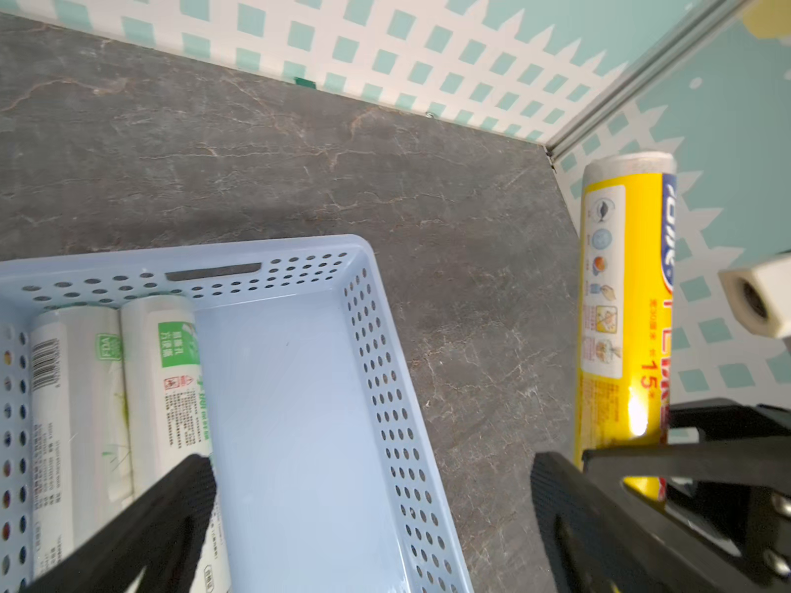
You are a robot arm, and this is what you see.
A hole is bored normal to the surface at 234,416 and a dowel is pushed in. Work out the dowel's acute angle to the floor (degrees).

Roughly 89°.

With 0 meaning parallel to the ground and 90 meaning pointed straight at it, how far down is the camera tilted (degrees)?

Roughly 55°.

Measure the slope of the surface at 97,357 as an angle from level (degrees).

Roughly 22°.

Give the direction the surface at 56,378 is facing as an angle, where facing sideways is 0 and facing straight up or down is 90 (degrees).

Roughly 80°.

